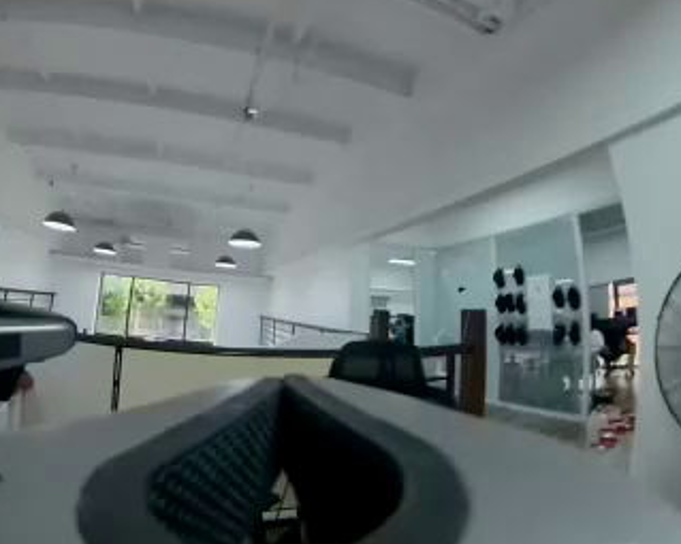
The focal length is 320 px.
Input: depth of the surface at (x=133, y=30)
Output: 6.3 ft
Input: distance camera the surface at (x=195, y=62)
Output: 8.9 ft
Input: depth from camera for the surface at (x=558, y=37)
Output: 5.5 ft
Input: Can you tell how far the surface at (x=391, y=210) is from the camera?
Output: 11.7 ft
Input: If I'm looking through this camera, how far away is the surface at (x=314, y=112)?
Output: 12.5 ft
